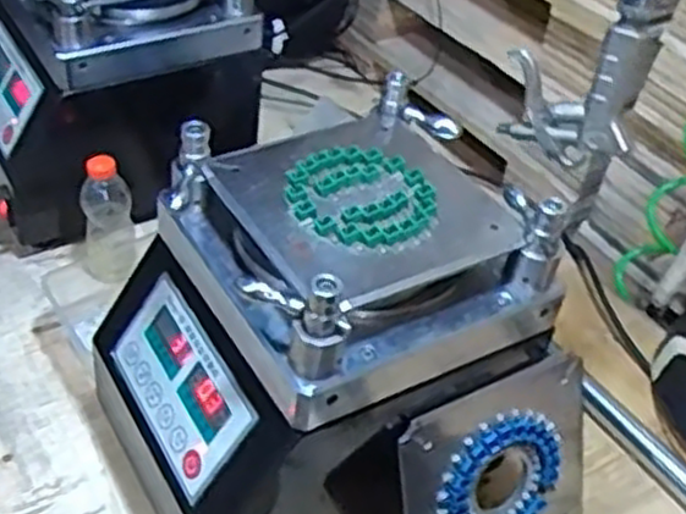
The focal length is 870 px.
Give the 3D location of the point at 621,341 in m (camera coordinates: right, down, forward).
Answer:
(0.284, 0.086, 0.930)

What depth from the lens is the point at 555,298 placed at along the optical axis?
0.624 meters

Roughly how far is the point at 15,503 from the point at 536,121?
514 millimetres

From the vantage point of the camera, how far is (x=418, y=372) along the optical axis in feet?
1.908

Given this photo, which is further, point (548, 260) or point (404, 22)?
point (404, 22)

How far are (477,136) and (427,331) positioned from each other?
72.6 centimetres

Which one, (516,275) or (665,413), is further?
(665,413)

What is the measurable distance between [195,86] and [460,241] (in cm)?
48.7

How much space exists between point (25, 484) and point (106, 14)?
0.440 meters

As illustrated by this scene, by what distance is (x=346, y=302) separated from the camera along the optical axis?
0.533m

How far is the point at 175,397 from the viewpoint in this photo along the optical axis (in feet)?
2.066

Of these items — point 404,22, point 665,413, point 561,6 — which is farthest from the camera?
point 404,22

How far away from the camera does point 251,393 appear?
574 mm

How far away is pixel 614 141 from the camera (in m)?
0.637

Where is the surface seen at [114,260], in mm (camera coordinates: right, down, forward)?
(-243, 4, 914)

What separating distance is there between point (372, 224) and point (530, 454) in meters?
0.234

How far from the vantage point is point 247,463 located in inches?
22.68

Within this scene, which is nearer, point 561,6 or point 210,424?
point 210,424

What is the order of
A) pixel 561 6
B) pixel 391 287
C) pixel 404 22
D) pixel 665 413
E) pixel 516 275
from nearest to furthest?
pixel 391 287 → pixel 516 275 → pixel 665 413 → pixel 561 6 → pixel 404 22

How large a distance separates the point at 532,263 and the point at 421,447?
149 millimetres

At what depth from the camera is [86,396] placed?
2.607ft

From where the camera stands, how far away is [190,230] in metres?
0.648

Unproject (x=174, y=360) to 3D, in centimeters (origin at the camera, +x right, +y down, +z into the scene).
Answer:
(-12.5, 7.7, 63.8)
